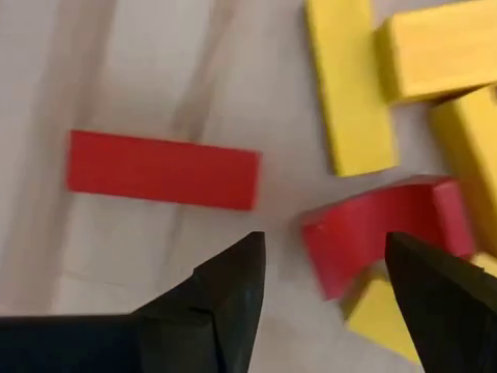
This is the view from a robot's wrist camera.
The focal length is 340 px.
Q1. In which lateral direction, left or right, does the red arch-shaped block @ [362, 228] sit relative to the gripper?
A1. right

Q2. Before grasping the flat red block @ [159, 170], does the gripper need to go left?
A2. yes

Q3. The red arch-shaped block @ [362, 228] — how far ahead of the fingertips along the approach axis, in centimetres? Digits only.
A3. 2.5

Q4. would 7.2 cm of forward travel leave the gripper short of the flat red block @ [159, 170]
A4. no

